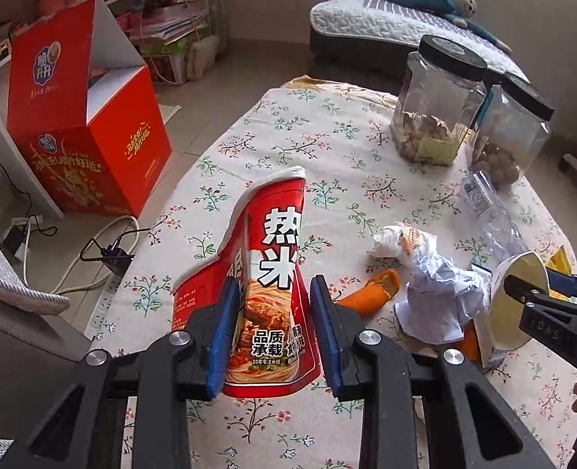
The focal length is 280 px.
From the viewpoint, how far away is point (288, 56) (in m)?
1.107

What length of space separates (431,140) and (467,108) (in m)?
0.071

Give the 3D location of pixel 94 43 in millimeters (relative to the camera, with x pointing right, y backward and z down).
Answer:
(-425, -399, -416)

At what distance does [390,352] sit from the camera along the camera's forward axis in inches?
2.85

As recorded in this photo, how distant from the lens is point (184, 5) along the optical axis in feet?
2.472

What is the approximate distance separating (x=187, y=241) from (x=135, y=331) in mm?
107

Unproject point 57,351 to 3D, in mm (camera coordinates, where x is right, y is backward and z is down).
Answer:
(-255, -214, 137)

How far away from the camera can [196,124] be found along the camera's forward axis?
2.707 ft

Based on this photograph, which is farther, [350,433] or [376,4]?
[376,4]

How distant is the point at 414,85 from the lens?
0.294 m

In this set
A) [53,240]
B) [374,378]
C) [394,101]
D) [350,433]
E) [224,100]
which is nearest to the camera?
[374,378]

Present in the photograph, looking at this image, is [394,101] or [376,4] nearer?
[394,101]

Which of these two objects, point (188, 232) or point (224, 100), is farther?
point (224, 100)

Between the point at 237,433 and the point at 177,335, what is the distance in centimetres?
16.6

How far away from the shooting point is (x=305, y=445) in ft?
0.583

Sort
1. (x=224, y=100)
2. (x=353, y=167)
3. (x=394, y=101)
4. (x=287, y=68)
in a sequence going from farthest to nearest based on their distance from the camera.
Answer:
(x=287, y=68) → (x=224, y=100) → (x=394, y=101) → (x=353, y=167)

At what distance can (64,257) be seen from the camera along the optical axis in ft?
1.754

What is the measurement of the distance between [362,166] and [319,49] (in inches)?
16.68

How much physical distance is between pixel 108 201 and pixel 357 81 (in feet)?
2.138

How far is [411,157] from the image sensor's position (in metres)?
0.355

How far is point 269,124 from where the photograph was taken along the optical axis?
1.294ft

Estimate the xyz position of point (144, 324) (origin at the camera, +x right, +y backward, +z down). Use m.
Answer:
(-0.132, -0.227, 0.085)
